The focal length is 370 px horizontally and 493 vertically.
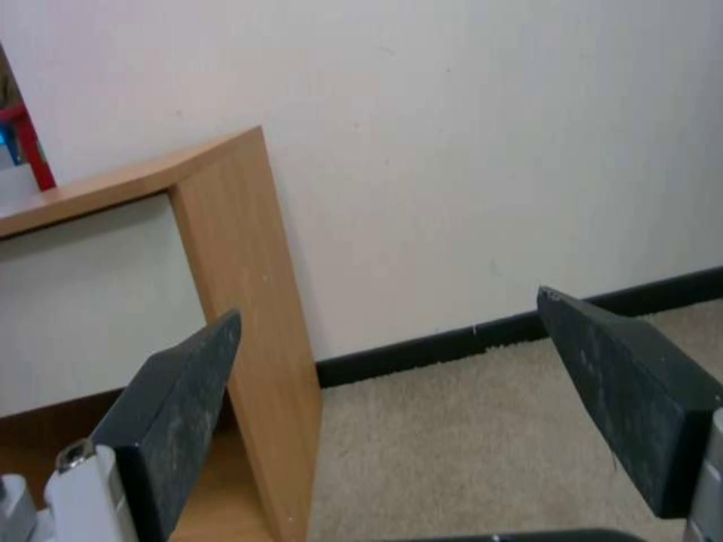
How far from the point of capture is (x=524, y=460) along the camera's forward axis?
623 mm

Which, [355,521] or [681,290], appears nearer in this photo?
[355,521]

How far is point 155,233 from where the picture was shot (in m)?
0.366

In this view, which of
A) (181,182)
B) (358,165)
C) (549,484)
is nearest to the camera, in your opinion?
(181,182)

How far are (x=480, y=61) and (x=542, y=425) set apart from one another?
51.1 centimetres

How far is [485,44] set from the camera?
0.660 meters

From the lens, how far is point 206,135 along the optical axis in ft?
2.257

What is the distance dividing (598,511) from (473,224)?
42.1 centimetres

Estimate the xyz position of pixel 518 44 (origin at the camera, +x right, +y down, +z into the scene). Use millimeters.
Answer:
(283, -309, 662)

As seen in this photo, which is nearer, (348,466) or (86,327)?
(86,327)

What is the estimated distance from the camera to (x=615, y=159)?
72.8 centimetres

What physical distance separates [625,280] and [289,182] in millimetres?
744

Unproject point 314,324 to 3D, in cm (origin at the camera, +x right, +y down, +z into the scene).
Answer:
(-10.4, 8.7, 81.2)

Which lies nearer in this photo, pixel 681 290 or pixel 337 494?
pixel 337 494

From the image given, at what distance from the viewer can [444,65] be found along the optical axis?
66.8 cm

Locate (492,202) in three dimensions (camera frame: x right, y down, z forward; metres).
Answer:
(0.265, -0.105, 0.746)

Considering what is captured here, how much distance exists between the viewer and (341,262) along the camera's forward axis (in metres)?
0.772

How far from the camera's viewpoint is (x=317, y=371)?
2.756 ft

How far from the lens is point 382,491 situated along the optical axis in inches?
24.68

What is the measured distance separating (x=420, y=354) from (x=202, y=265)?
0.578 metres

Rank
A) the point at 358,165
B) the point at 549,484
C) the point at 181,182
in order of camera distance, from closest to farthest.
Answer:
the point at 181,182, the point at 549,484, the point at 358,165

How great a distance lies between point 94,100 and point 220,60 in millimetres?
241

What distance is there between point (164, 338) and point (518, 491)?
543mm
